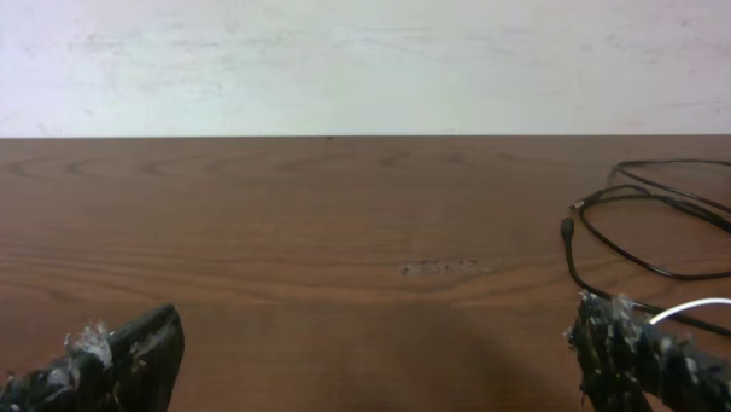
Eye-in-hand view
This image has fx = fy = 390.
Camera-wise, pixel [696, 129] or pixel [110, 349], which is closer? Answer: Pixel [110, 349]
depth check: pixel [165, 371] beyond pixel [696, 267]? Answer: No
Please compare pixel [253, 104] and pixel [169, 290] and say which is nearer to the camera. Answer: Pixel [169, 290]
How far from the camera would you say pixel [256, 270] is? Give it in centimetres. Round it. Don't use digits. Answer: Thirty-six centimetres
